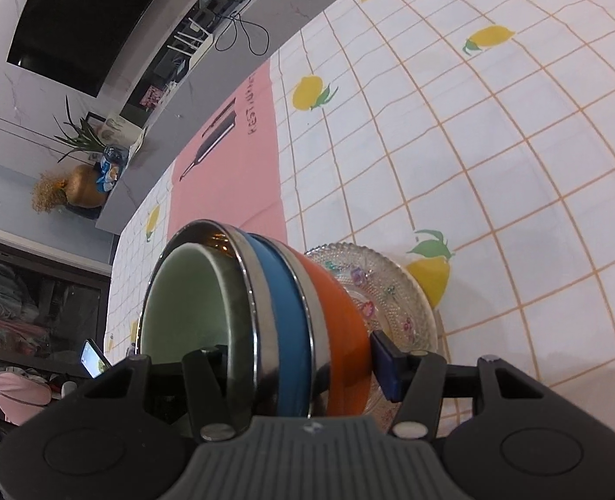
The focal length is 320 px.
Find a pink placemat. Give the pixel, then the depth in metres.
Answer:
(233,175), 0.421 metres

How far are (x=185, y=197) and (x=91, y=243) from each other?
7.910ft

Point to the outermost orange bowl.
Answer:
(342, 315)

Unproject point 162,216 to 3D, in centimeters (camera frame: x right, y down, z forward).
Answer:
(-28.3, -6.6, 59.4)

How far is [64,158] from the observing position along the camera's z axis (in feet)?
6.123

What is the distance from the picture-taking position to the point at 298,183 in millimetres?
316

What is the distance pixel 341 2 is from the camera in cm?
38.1

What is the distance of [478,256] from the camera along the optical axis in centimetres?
17.5

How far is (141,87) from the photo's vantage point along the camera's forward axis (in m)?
1.618

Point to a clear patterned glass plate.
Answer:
(390,288)

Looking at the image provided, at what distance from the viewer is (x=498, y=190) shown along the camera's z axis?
6.92 inches

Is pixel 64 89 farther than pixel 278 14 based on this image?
Yes

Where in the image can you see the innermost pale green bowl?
[185,302]

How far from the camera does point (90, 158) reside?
1.939m

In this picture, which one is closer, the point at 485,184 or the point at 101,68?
the point at 485,184

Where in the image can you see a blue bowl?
[288, 306]

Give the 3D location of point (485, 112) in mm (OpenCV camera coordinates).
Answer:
(125, -99, 193)

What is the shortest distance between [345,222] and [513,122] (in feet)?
0.490

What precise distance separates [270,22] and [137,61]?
0.837m

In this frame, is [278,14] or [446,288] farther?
[278,14]

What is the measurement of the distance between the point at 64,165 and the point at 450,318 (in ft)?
8.778

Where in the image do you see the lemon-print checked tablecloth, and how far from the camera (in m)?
[517, 162], 0.170 m

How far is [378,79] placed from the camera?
28.0 cm
